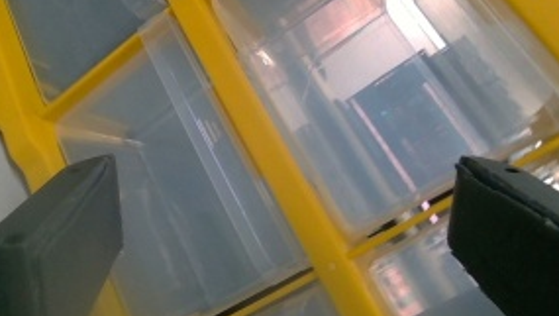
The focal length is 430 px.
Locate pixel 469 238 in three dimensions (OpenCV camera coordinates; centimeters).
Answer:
(4.0, 1.7, 9.2)

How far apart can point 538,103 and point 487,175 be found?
2.40 inches

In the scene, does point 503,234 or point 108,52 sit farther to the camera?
point 108,52

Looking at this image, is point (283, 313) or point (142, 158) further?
point (142, 158)

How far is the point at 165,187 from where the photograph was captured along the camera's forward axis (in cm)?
17.7

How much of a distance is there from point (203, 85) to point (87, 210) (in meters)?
0.094

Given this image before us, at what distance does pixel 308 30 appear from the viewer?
0.163 meters

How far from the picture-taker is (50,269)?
65 mm

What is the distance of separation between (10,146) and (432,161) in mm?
178

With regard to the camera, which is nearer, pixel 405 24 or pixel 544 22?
pixel 544 22

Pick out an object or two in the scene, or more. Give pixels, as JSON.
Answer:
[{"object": "clear drawers", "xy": [383, 103]}]

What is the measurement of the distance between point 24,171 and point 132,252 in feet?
0.207

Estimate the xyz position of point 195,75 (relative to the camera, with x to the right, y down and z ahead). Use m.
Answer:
(-0.033, -0.033, 0.165)

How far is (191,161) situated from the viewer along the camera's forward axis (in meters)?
0.173

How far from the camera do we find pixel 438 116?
0.145 meters

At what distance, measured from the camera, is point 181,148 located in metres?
0.176

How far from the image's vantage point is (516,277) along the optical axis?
80 mm

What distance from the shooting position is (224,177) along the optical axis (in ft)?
0.510
